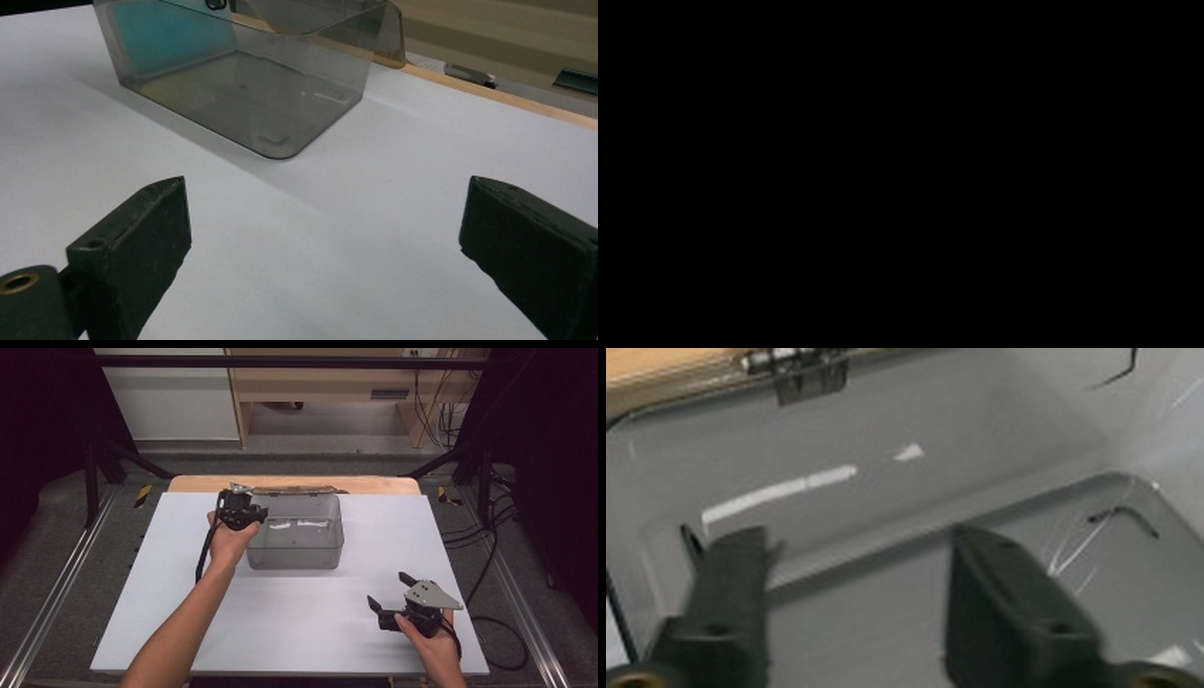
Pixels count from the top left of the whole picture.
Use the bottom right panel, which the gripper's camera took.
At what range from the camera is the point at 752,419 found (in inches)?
6.36

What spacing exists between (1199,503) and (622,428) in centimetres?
23.4

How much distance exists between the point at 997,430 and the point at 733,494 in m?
0.103

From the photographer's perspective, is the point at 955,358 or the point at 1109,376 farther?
the point at 1109,376

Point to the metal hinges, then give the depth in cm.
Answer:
[803,355], 16.1 cm

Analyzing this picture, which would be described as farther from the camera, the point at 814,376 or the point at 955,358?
the point at 955,358

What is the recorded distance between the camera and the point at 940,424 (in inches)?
8.55

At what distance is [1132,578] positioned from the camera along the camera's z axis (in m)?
0.269

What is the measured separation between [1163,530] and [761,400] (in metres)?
0.193

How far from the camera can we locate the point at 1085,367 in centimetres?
23.3

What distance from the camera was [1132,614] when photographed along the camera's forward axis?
10.19 inches

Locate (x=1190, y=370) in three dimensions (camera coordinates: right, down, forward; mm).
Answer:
(101, -53, 259)

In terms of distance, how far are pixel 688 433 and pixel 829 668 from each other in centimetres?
10.0

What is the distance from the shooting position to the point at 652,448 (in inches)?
5.81

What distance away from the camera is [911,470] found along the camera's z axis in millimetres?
232

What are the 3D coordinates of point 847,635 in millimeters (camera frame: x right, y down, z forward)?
(-21, 41, 227)

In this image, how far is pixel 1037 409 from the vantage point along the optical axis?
24.3cm

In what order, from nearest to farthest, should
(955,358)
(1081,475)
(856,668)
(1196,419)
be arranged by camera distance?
(955,358), (856,668), (1196,419), (1081,475)
